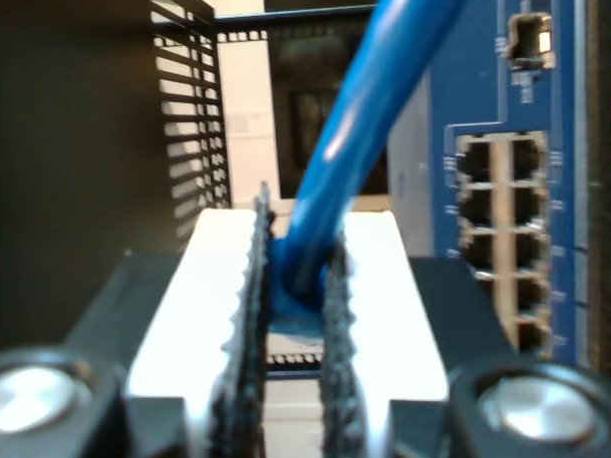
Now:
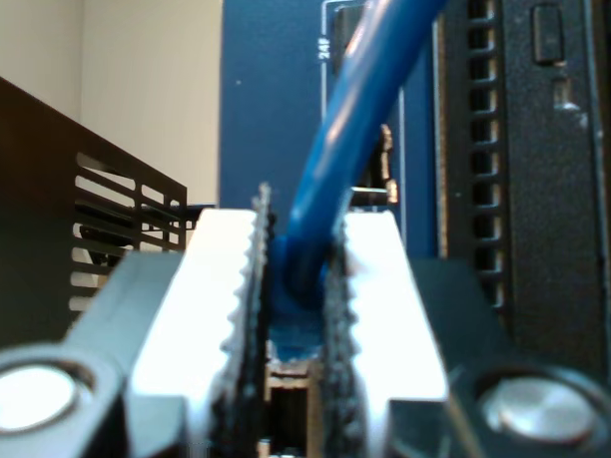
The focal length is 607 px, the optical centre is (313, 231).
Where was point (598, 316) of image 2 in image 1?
out of view
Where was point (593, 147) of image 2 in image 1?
out of view
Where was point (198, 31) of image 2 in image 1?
out of view
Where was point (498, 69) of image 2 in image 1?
out of view
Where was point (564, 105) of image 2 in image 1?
out of view
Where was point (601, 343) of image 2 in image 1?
out of view
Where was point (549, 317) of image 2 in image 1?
out of view
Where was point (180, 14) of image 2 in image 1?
out of view
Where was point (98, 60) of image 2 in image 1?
out of view
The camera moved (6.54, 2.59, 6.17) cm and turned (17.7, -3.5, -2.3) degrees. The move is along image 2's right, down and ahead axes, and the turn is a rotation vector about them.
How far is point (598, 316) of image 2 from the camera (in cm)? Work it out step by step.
In image 1: out of view, so can't triangulate
Depth by eye ≈ 9.9 cm
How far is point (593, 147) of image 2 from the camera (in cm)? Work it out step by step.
In image 1: out of view, so can't triangulate
Depth by eye ≈ 10.4 cm
